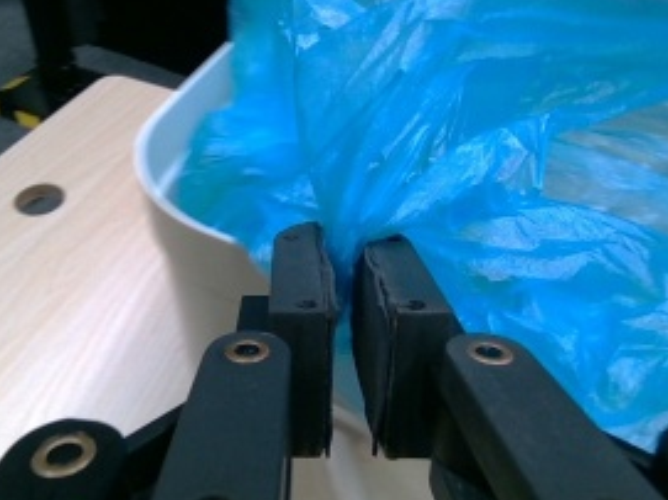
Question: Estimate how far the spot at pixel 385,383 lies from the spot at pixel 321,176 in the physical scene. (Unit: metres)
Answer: Around 0.04 m.

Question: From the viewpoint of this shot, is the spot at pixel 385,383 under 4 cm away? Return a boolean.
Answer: false

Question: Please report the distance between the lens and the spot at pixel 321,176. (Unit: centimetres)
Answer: 10 cm, roughly.

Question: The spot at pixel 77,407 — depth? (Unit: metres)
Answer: 0.39 m or so.

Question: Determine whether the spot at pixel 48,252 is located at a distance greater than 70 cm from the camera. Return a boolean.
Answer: false

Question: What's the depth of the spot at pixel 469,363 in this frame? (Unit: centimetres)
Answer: 7 cm, roughly.

